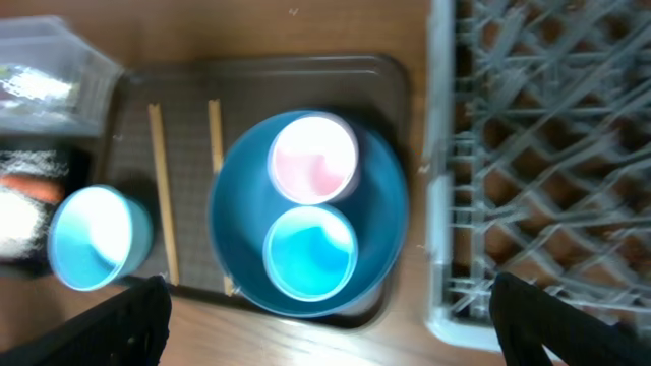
If the grey lattice plastic rack located at (536, 168) were picked up and set down at the light blue cup located at (100, 229), it would have traveled across the image to the left.
In this photo, the way the grey lattice plastic rack located at (536, 168) must go, left or right, to reach the round blue plate located at (247, 203) is left.
Given the location of the round blue plate located at (247, 203), the move that brings the small pink cup located at (315, 150) there in camera terms is 8 cm to the left, 5 cm down and 7 cm forward.
The vertical direction in the picture that takes the small pink cup located at (315, 150) to the light blue cup located at (100, 229) is down.
